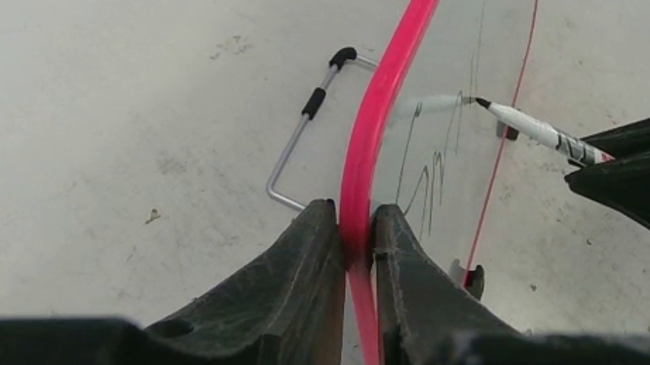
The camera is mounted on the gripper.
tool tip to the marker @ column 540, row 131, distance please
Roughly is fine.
The marker @ column 540, row 131 is 6 inches away.
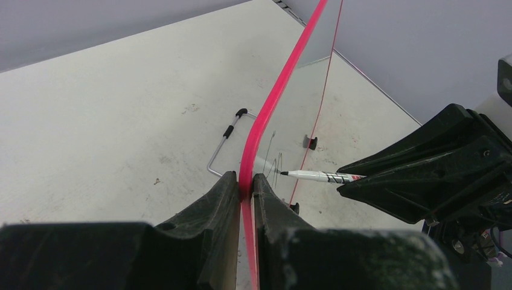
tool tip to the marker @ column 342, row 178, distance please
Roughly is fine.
The marker @ column 342, row 178 is 5 inches away.
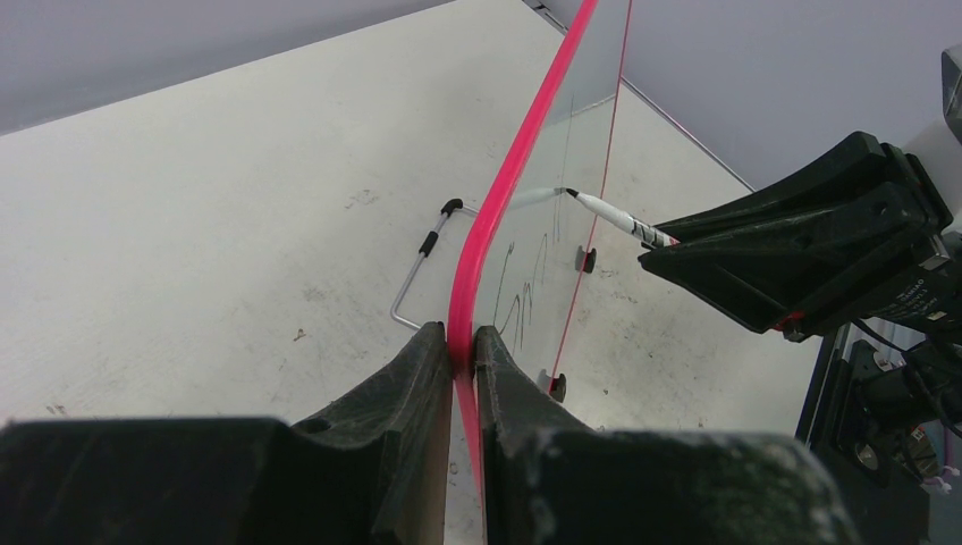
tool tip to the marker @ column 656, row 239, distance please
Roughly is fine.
The marker @ column 656, row 239 is 7 inches away.
